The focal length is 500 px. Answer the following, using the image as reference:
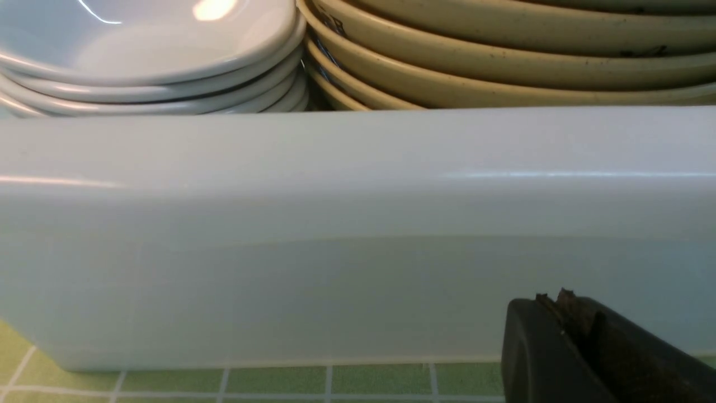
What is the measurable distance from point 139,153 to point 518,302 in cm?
10.5

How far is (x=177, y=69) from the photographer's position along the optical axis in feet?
0.653

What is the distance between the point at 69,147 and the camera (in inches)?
5.54

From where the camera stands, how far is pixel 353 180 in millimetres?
139

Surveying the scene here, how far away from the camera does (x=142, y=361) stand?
223mm

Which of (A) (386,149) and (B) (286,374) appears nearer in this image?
(A) (386,149)

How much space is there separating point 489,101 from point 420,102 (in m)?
0.030

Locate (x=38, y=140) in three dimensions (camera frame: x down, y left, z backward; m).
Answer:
(-0.019, 0.090, -0.142)

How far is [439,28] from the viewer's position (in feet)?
0.628

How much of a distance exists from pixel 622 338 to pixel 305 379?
0.156 metres

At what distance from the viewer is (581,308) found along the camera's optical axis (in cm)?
10.8

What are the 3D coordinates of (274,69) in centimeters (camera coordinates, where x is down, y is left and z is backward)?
(-6.2, 3.8, -22.5)

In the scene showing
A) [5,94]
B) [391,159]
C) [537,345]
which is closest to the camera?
[537,345]

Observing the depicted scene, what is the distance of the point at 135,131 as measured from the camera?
0.475 feet

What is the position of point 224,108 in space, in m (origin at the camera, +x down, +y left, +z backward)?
(-0.042, 0.058, -0.215)

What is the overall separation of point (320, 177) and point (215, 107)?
0.307ft

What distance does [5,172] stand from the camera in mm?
138

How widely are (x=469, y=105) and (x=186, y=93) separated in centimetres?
11.4

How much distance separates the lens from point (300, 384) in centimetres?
22.2

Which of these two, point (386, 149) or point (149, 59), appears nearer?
point (386, 149)

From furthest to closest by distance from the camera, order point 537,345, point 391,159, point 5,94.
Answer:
point 5,94, point 391,159, point 537,345

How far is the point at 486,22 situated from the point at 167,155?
0.119m
